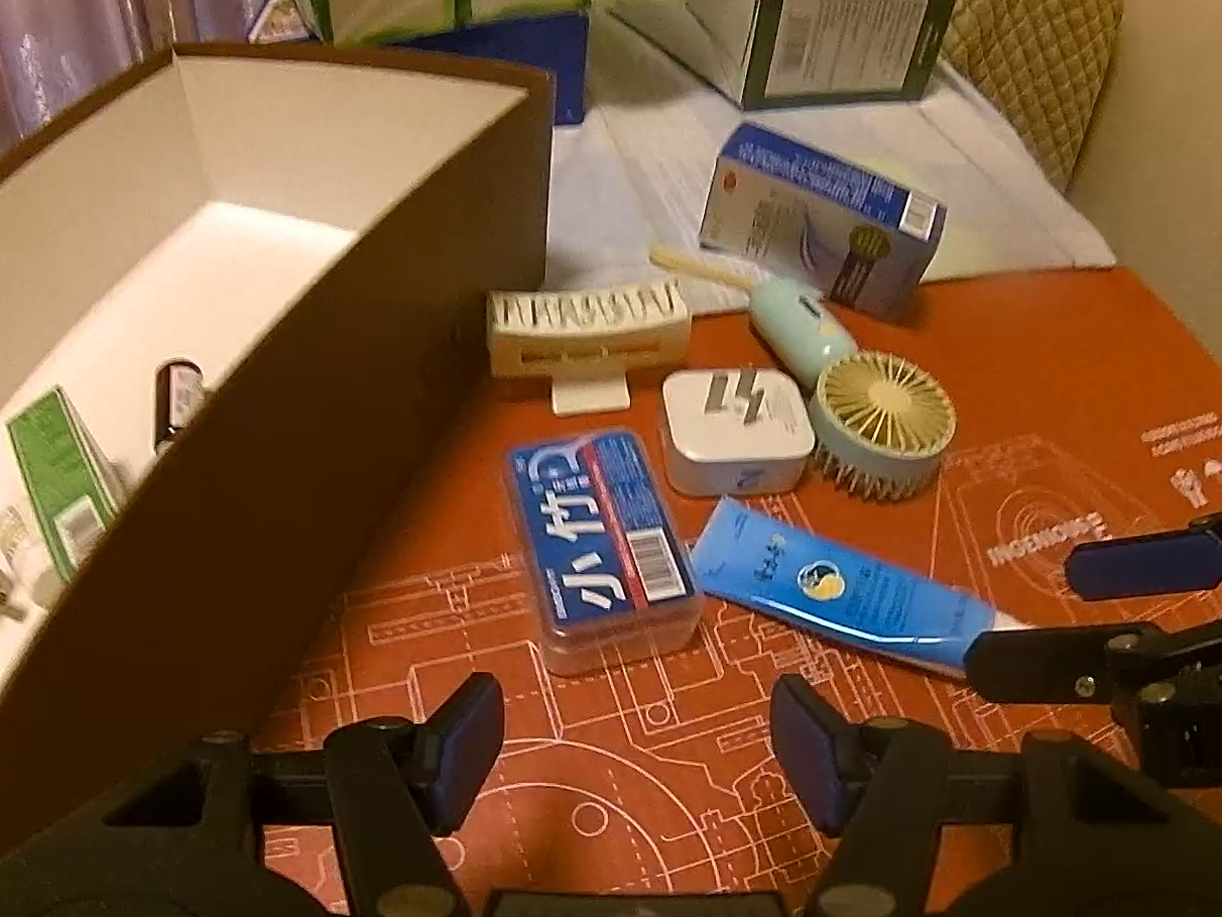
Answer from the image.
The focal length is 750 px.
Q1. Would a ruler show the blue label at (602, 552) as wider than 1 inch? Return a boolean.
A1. true

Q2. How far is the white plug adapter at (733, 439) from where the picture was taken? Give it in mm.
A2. I'd say 289 millimetres.

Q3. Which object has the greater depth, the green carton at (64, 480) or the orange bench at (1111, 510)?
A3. It's the orange bench.

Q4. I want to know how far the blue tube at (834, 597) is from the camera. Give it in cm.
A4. About 27.0 centimetres.

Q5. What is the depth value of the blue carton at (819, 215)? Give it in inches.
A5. Somewhere near 13.6 inches.

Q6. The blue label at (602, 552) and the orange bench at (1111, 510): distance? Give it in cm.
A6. Roughly 26.1 centimetres.

